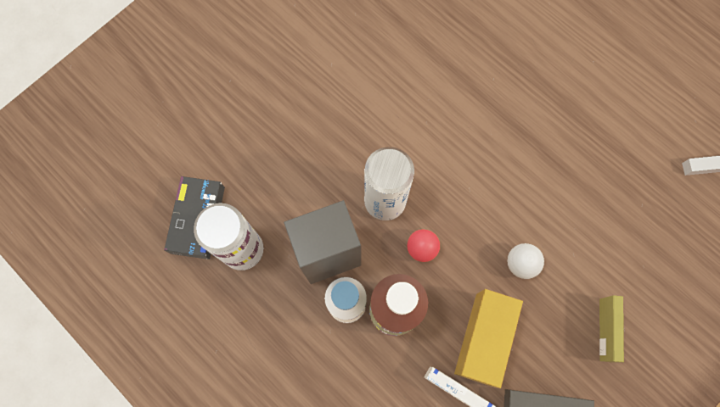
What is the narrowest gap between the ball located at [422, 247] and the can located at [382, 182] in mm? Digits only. 30
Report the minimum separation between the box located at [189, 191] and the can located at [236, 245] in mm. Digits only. 12
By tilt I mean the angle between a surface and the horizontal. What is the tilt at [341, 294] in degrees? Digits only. 0
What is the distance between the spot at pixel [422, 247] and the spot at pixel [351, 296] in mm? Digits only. 122
